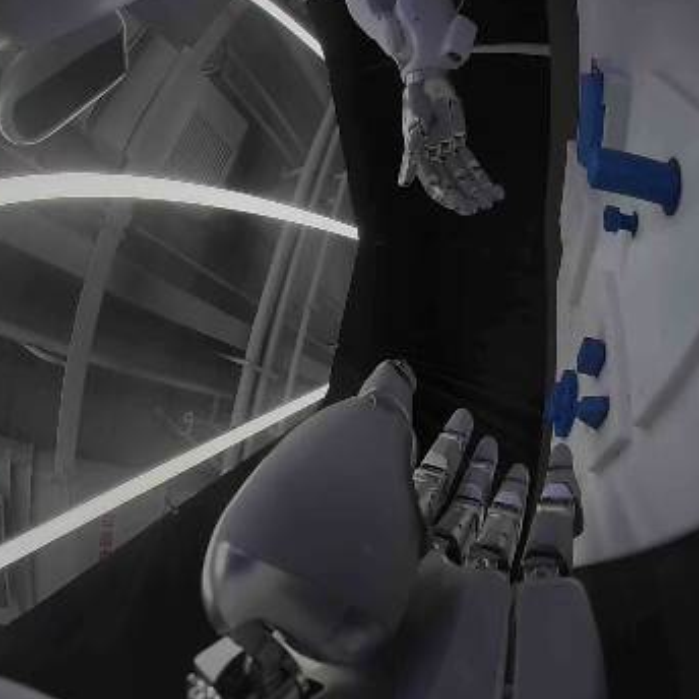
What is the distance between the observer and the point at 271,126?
244.4cm

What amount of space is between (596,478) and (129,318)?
96.30 inches

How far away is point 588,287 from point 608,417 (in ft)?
0.47

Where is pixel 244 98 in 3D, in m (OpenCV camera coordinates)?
(-1.013, -1.939, 2.201)

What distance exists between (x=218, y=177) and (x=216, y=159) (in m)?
0.13

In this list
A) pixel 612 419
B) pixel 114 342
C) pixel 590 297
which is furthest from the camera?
pixel 114 342

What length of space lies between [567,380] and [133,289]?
2194 mm

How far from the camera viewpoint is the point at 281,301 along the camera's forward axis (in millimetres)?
2356

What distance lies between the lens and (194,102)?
175.2 centimetres

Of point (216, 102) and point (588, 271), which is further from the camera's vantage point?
point (216, 102)

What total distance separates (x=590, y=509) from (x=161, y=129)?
2579 millimetres

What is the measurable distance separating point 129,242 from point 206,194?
0.90 m

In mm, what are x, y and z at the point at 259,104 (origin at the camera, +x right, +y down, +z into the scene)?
(-903, -1945, 2311)

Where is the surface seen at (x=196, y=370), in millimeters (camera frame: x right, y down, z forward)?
(-1344, 129, 2231)

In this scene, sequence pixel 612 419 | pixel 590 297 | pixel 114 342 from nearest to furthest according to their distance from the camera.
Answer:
pixel 612 419
pixel 590 297
pixel 114 342

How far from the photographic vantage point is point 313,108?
104.62 inches

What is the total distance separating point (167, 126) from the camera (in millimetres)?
1635

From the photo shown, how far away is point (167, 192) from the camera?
1.18m

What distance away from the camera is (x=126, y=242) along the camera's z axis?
5.387ft

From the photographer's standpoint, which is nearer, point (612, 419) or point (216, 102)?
point (612, 419)

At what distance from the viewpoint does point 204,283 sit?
7.226 ft

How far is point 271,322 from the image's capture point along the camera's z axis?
2375 millimetres
